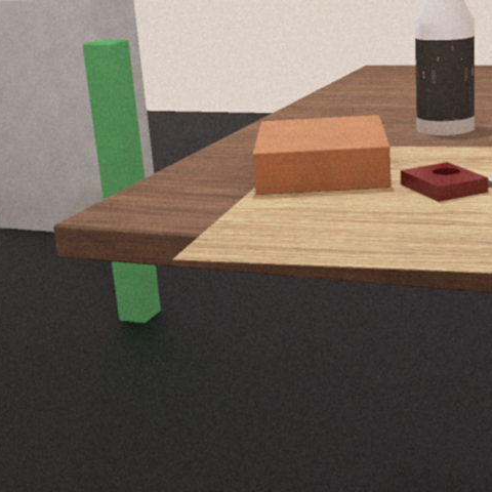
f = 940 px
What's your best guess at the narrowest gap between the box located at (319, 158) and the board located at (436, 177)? ~0.9cm.
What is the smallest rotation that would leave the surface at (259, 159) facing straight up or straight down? ~89 degrees.
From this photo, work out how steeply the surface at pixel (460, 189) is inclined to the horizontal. ~90 degrees.
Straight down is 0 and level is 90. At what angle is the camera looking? ~71 degrees.
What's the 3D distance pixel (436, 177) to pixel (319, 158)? ~10.1cm.
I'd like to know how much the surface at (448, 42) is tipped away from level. ~89 degrees.
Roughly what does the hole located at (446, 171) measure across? ~2.4cm.
